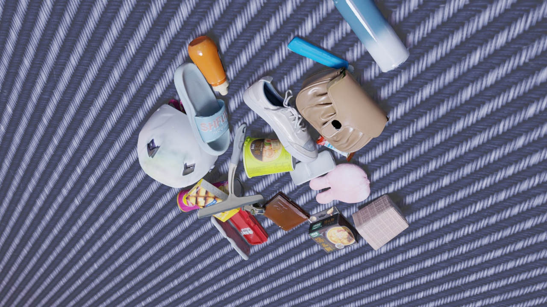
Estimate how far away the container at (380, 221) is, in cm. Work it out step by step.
Edge pixels: (359, 234), (397, 207)
Actual size across the view ≈ 12.5 cm
Size in the image = √((397 - 359)² + (234 - 207)²) = 47 px
Focal length ≈ 390 px
Depth = focal length · actual size / size in the image = 390 · 12.5 / 47 = 103.7 cm
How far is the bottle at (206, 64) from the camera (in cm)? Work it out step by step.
Edge pixels: (195, 38), (227, 93)
Actual size across the view ≈ 15.2 cm
Size in the image = √((227 - 195)² + (93 - 38)²) = 64 px
Depth = focal length · actual size / size in the image = 390 · 15.2 / 64 = 92.6 cm
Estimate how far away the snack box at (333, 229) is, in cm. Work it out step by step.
Edge pixels: (315, 213), (345, 247)
Actual size across the view ≈ 13.5 cm
Size in the image = √((345 - 315)² + (247 - 213)²) = 45 px
Depth = focal length · actual size / size in the image = 390 · 13.5 / 45 = 117.0 cm
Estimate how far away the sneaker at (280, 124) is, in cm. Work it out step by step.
Edge pixels: (252, 84), (317, 157)
Actual size across the view ≈ 23.5 cm
Size in the image = √((317 - 252)² + (157 - 84)²) = 98 px
Depth = focal length · actual size / size in the image = 390 · 23.5 / 98 = 93.5 cm
